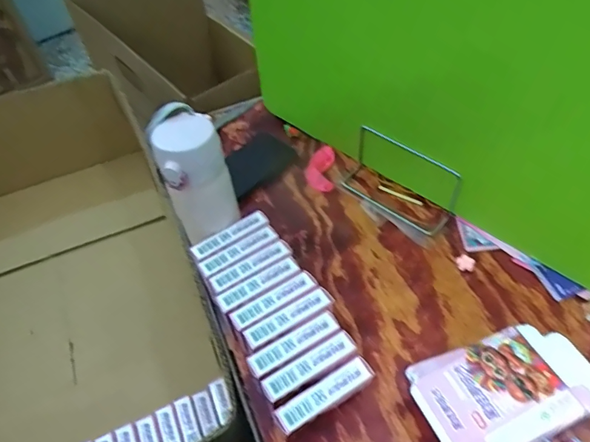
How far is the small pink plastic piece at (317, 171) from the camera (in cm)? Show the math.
Edges: (325, 145), (324, 192)
Physical size ≈ 6.8 cm
Size in the image = √((325 - 324)² + (192 - 145)²) = 47 px
Focal length ≈ 470 px
Depth = focal length × physical size / size in the image = 470 × 6.8 / 47 = 68.0 cm
